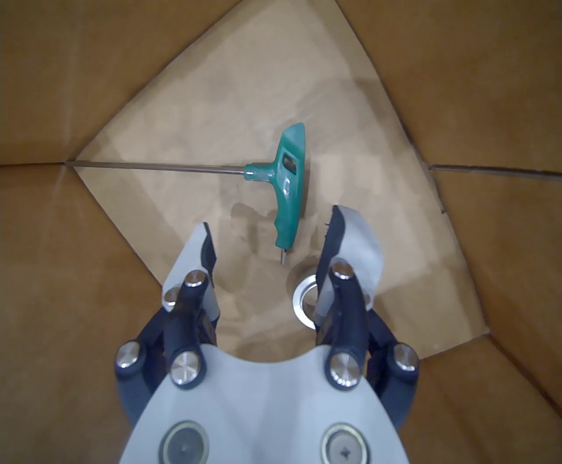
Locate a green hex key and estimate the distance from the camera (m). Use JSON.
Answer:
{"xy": [289, 184], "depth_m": 0.124}

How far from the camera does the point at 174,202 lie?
0.156 metres

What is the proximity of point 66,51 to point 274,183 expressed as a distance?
4.62 inches

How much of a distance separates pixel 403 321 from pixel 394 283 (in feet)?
0.122

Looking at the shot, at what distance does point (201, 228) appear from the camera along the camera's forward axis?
0.108 meters

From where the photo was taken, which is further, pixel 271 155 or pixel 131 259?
pixel 131 259

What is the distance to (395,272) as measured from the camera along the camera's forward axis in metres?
0.147

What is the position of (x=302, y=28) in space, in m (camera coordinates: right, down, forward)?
(0.017, -0.112, 0.115)

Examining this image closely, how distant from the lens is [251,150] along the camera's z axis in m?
0.138

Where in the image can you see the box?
[484, 87]

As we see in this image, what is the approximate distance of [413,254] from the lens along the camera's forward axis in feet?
0.467

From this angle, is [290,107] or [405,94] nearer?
[405,94]

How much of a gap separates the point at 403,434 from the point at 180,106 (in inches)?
10.82

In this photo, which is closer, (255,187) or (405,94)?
(405,94)

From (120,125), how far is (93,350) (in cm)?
15.6

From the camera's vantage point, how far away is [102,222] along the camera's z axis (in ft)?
0.574

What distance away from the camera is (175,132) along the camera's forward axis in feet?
0.463

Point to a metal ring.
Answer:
(300,296)

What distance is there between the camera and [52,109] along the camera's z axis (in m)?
0.103

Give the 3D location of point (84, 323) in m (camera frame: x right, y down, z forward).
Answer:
(-0.130, 0.070, 0.133)
